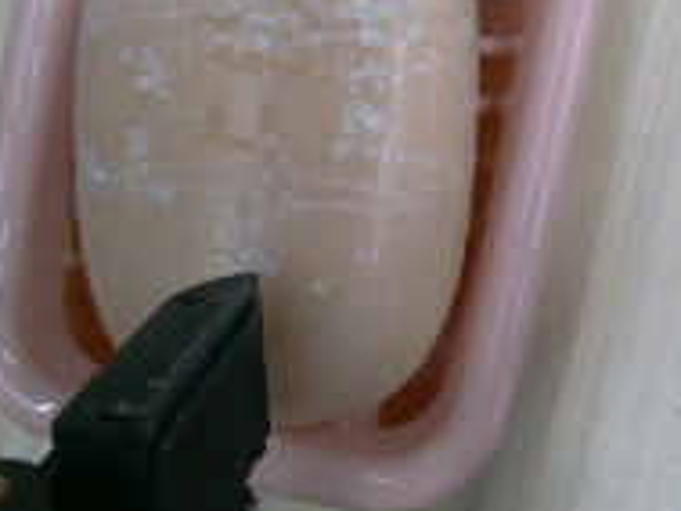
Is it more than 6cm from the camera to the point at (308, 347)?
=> yes
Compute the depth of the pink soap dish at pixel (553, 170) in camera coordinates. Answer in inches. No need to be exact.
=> approx. 4in
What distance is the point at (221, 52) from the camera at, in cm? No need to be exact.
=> approx. 11cm
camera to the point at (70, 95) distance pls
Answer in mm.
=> approx. 130mm
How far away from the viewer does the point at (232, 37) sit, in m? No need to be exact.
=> approx. 0.11m
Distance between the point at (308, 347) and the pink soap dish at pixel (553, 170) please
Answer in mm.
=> approx. 43mm
